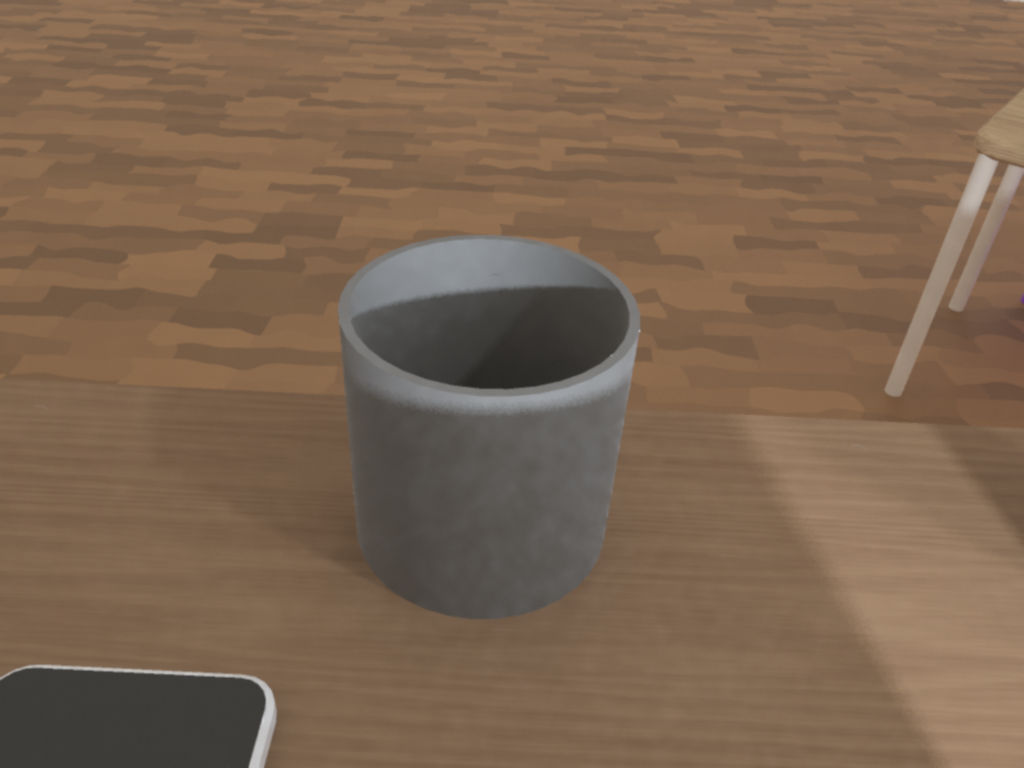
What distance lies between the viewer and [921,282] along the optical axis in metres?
1.795

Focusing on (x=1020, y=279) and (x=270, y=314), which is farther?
(x=1020, y=279)

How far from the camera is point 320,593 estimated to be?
267mm

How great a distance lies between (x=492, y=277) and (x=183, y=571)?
138 mm

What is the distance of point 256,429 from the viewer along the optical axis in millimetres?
328

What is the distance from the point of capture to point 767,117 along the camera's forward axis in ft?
8.458

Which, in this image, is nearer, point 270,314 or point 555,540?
point 555,540

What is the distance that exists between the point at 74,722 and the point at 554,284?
18.6 cm

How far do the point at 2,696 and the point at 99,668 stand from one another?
2.4 centimetres

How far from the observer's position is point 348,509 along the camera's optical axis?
0.296 m

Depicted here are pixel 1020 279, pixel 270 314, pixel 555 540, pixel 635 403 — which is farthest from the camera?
pixel 1020 279

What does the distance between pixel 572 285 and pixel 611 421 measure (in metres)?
0.057

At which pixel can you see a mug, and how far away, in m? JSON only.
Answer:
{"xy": [484, 459], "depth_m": 0.222}

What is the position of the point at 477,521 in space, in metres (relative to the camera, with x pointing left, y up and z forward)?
(0.010, -0.038, 0.236)

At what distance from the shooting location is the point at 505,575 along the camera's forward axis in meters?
0.251

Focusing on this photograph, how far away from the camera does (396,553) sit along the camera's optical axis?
0.840ft

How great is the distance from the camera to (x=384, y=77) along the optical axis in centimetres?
269.4

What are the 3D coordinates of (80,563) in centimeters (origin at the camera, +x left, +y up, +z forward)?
(13.9, -5.8, 27.1)
